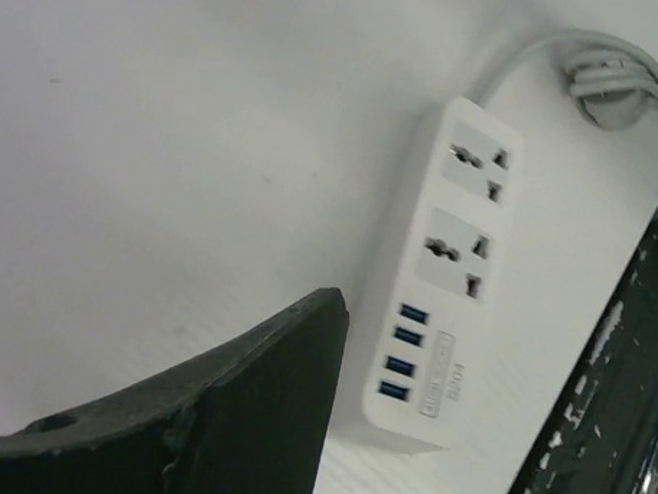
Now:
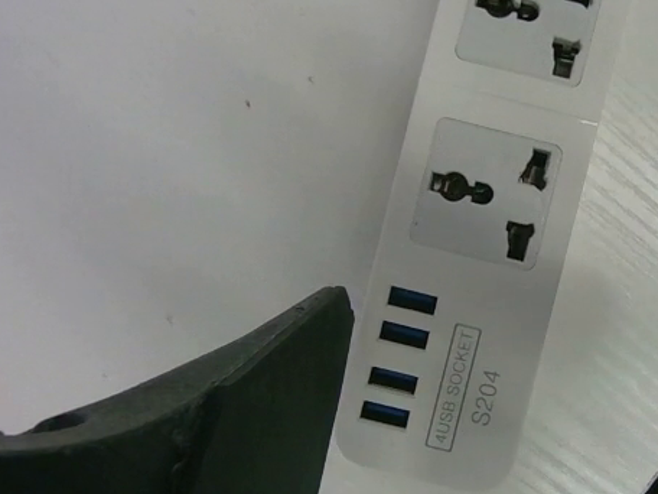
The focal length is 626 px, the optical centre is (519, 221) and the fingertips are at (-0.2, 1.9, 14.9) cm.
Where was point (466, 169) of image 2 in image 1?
[446, 239]
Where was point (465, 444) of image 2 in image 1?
[444, 412]
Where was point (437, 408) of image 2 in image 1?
[427, 386]
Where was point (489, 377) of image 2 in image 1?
[458, 368]
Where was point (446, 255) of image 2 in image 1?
[434, 288]
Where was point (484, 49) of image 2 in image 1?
[455, 176]
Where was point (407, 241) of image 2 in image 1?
[413, 275]
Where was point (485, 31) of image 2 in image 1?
[456, 166]
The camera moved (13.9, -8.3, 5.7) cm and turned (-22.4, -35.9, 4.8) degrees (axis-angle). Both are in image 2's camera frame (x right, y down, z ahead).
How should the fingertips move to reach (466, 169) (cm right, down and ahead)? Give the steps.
Match in image 1: (446, 239)
Lens distortion: small
Without the rotation = (446, 239) rotated by (22.4, 35.9, -4.8) degrees = (876, -54)
Disparity in x = 876 - 466 = 410 px
Pixels from centre = 876 - 519 = 357 px
Depth = (focal length · move right - pixels from centre · move ahead) / disparity = (626 · 13.9 - 357 · 5.7) / 410 = (8701.4 - 2034.9) / 410 = 6666.5 / 410 = 16.3 cm
Right of the camera = (x - centre x) · depth / focal length = (466 - 519) · 16.3 / 626 = -1.4 cm
Down from the camera = (y - centre y) · depth / focal length = (169 - 221) · 16.3 / 626 = -1.4 cm
Offset = (right, down, depth) - fingertips = (-1.4, -1.4, 16.3) - (-0.2, 1.9, 14.9) = (-1.2, -3.3, 1.4) cm
Between the fingers? no
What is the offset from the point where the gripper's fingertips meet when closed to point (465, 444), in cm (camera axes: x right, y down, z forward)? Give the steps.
Match in image 1: (444, 412)
Lens distortion: small
Without the rotation = (444, 412) rotated by (22.4, 35.9, -4.8) degrees = (874, 149)
Disparity in x = 874 - 465 = 409 px
Pixels from centre = 874 - 519 = 355 px
Depth = (focal length · move right - pixels from centre · move ahead) / disparity = (626 · 13.9 - 355 · 5.7) / 409 = (8701.4 - 2023.5) / 409 = 6677.9 / 409 = 16.3 cm
Right of the camera = (x - centre x) · depth / focal length = (465 - 519) · 16.3 / 626 = -1.4 cm
Down from the camera = (y - centre y) · depth / focal length = (444 - 221) · 16.3 / 626 = 5.8 cm
Offset = (right, down, depth) - fingertips = (-1.4, 5.8, 16.3) - (-0.2, 1.9, 14.9) = (-1.2, 3.9, 1.4) cm
Between the fingers? no
